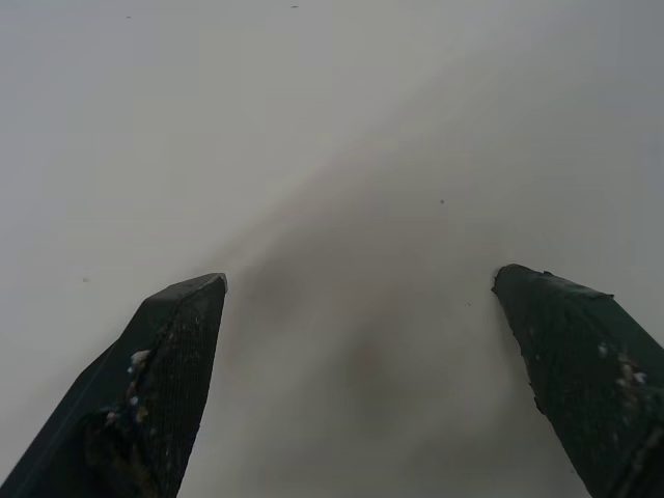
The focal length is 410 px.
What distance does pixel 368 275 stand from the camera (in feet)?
0.371

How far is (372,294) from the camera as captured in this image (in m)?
0.111

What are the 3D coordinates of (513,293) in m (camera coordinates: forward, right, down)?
(0.093, 0.041, 0.009)

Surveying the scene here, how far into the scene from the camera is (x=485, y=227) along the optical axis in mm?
110

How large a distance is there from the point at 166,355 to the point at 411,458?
65mm

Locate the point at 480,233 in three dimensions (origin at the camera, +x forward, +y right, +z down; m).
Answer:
(0.110, 0.040, -0.005)

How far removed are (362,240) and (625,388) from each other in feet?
0.229

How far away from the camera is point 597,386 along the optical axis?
0.066 metres

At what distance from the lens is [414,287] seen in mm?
110

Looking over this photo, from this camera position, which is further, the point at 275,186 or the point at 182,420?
the point at 275,186

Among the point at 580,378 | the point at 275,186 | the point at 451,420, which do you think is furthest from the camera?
the point at 275,186

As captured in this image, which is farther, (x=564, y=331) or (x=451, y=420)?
(x=451, y=420)

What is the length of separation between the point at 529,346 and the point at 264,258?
0.238 feet

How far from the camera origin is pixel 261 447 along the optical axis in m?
0.100

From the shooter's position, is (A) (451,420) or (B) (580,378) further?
(A) (451,420)

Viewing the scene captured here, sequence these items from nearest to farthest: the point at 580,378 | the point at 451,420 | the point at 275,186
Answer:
the point at 580,378, the point at 451,420, the point at 275,186

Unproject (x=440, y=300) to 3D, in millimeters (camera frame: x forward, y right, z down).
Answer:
(108, 29, 13)

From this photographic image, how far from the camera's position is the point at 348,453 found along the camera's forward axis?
0.330 ft

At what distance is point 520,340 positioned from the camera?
9.0 centimetres

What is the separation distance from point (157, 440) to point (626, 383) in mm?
72

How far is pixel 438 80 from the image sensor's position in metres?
0.122

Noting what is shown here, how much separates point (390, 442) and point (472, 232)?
5.8 cm

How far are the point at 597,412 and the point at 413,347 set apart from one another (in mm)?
46
